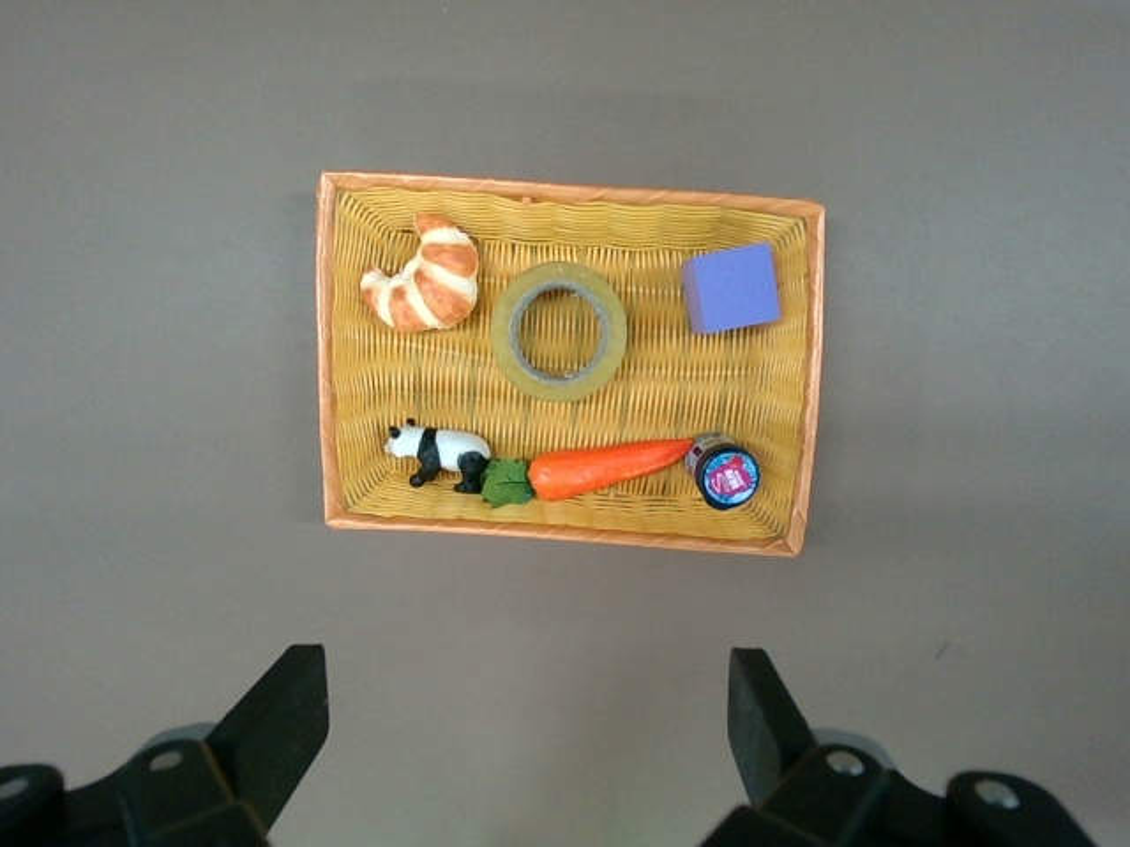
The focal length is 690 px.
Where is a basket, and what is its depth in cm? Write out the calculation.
Pixel: (747, 383)
Endpoints: (317, 347), (818, 378)
Span in the image = sqrt((818 - 317)^2 + (378 - 347)^2) = 502 px
Real span: about 39.8 cm
Distance from the camera = focal length * real span / span in the image = 690 * 39.8 / 502 = 54.7 cm
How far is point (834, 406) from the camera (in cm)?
60.9
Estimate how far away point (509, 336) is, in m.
0.559
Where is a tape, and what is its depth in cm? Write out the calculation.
Pixel: (574, 277)
Endpoints: (558, 262), (558, 401)
Span in the image = 401 - 262 = 139 px
Real span: about 11.3 cm
Distance from the camera = focal length * real span / span in the image = 690 * 11.3 / 139 = 56.1 cm
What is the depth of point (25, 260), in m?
0.600
